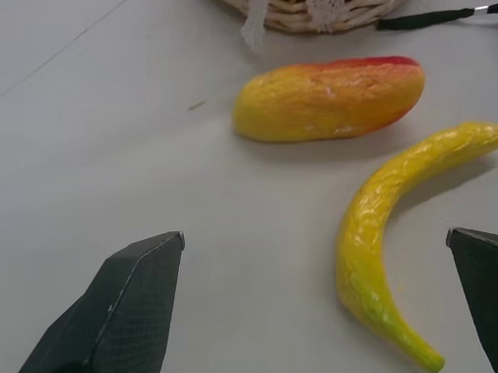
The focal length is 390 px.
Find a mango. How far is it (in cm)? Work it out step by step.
Position in the image: (345, 97)
Opposite edges: (234, 107), (421, 92)
Apparent size = sqrt((421 - 234)**2 + (107 - 92)**2) = 188 px
Physical size ~ 10.4 cm
Depth = focal length * physical size / apparent size = 390 * 10.4 / 188 = 21.6 cm
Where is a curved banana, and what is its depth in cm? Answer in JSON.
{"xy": [361, 277], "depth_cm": 17.7}
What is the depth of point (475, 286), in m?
0.09
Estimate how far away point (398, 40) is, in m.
0.29
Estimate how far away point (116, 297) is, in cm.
6.4
